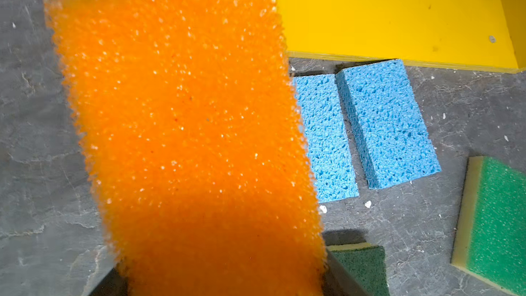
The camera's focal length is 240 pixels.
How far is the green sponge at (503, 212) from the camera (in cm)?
23.2
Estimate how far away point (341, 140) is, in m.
0.243
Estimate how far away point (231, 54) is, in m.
0.074
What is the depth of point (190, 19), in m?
0.073
